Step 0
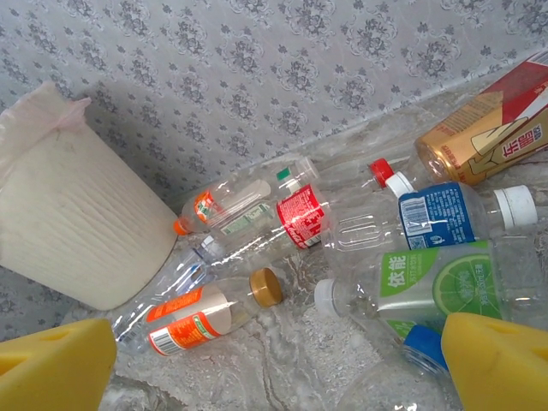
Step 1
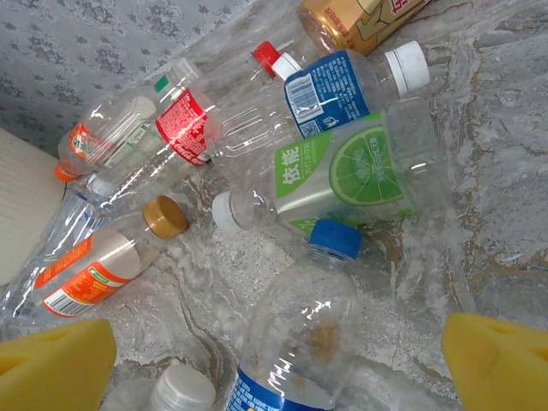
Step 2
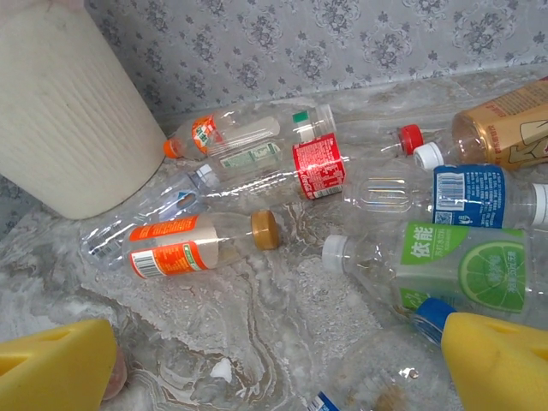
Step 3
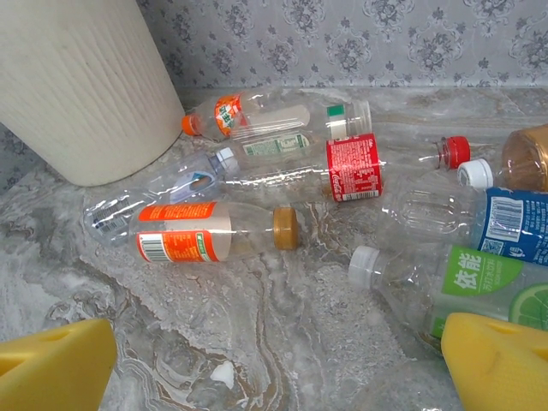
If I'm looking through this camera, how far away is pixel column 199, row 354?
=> About 28.0 cm
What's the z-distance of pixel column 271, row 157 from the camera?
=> About 39.1 cm
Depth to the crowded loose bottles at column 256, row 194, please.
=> About 39.2 cm
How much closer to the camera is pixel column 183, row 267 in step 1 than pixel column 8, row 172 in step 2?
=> 13.1 cm
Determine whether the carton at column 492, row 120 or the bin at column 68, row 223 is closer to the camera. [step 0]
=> The carton
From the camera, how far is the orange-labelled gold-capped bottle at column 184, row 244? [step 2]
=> About 32.7 cm
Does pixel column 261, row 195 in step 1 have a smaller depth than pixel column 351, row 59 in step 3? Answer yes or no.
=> Yes
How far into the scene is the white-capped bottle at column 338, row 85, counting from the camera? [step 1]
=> About 21.0 cm
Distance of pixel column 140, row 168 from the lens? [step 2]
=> About 51.3 cm
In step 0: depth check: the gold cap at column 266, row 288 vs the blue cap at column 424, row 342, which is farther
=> The gold cap
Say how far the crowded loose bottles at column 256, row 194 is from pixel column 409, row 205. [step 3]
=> About 18.9 cm
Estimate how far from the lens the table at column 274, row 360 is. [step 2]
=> About 27.5 cm
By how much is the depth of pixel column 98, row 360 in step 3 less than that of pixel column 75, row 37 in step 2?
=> 31.6 cm
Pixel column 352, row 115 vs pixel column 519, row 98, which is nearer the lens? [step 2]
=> Pixel column 519, row 98
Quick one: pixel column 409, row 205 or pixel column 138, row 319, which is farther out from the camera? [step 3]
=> Pixel column 138, row 319
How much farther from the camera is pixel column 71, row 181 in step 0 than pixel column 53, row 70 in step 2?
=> 6.9 cm
